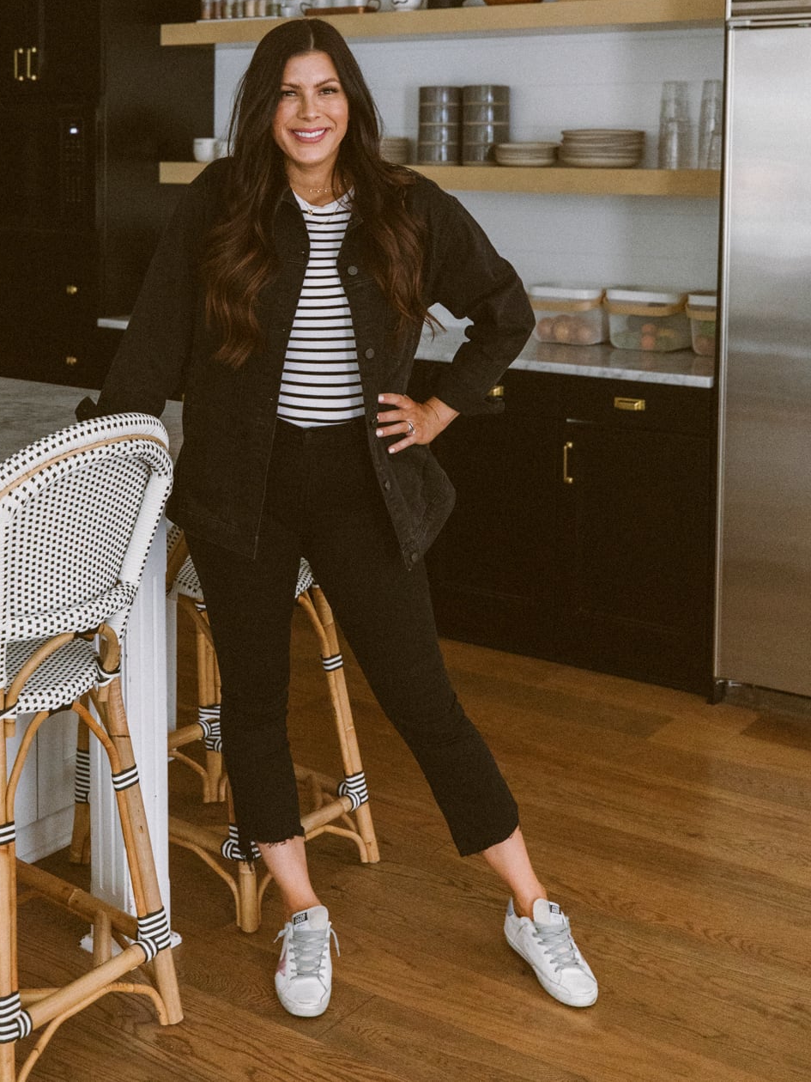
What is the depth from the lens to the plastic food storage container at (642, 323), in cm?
406.6
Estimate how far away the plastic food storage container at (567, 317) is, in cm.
417.2
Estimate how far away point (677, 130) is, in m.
3.982
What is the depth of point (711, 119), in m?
3.893
